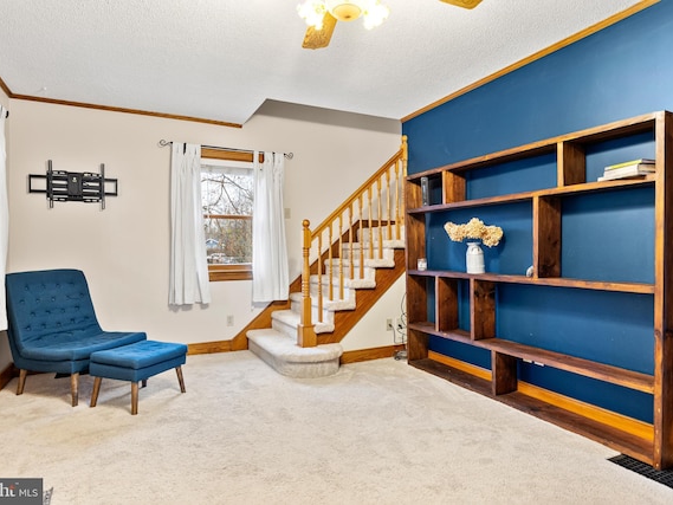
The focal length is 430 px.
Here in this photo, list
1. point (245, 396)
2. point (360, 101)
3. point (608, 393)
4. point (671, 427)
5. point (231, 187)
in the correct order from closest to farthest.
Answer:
point (671, 427), point (608, 393), point (245, 396), point (360, 101), point (231, 187)

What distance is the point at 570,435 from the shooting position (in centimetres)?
265

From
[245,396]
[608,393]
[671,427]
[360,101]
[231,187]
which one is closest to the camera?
[671,427]

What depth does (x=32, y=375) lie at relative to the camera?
4.00 meters

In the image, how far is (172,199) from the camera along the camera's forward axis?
458 cm

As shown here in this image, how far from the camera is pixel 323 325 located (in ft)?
13.7

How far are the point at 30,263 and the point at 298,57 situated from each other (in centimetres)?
317

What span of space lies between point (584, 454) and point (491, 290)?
141 centimetres

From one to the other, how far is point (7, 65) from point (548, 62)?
4.13 meters

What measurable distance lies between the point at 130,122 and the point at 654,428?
4.96 meters

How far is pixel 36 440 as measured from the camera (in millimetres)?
2603

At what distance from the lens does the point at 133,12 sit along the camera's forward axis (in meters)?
2.62

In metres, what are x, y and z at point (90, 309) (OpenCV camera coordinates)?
(-2.27, 0.52, 4.00)

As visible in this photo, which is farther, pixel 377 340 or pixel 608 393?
pixel 377 340

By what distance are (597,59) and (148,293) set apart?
4434 mm

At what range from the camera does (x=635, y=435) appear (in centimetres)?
257

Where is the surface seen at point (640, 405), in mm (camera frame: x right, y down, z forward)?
(1839, 923, 2600)

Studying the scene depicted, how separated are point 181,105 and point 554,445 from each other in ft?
13.9

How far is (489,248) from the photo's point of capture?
3670 millimetres

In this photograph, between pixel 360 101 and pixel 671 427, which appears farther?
pixel 360 101

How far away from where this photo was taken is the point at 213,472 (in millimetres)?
2233

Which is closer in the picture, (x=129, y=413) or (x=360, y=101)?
(x=129, y=413)

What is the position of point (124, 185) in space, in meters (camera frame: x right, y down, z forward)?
(-2.19, -0.70, 4.48)
